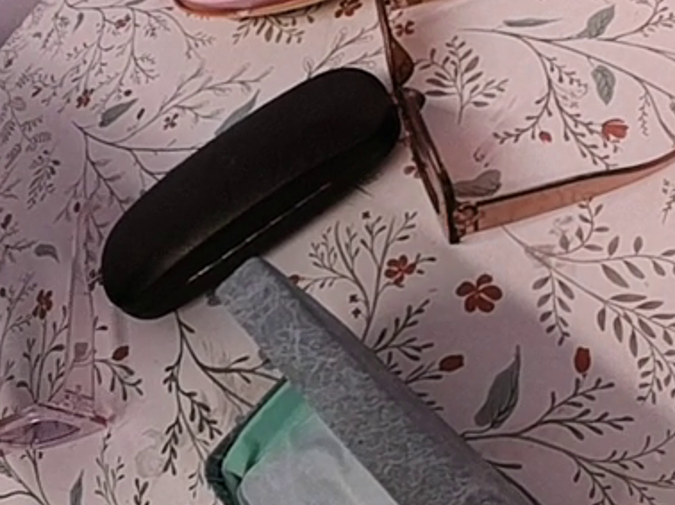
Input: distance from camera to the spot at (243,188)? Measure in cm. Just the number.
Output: 25.7
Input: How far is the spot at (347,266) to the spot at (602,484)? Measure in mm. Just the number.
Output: 137
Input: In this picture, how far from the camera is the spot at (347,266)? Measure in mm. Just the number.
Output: 261
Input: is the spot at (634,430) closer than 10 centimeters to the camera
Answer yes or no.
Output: No
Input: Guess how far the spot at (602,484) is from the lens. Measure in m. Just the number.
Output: 0.182
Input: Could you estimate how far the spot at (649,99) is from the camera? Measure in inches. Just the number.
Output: 9.4
